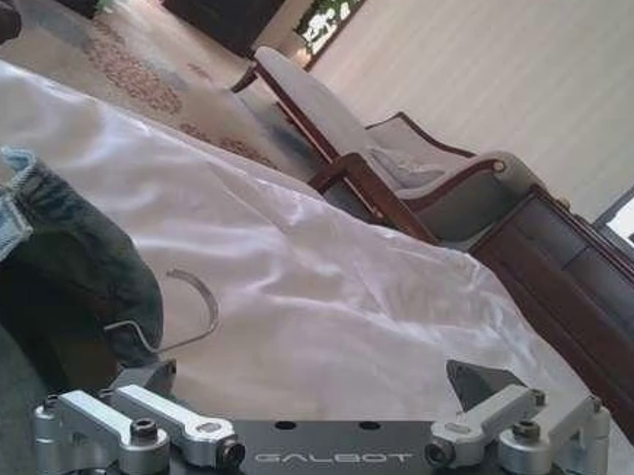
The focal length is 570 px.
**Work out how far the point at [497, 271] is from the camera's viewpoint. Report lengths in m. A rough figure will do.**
Close to 2.9 meters.

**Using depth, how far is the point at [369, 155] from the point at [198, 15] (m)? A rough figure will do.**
My estimate is 2.2 meters.

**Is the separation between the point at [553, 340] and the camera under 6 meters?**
Yes

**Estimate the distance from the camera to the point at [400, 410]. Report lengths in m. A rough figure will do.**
Looks like 0.6 meters.

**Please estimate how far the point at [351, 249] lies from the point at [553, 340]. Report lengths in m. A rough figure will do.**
Best guess: 2.2 meters.

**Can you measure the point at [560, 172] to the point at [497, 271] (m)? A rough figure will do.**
It's about 0.8 meters.

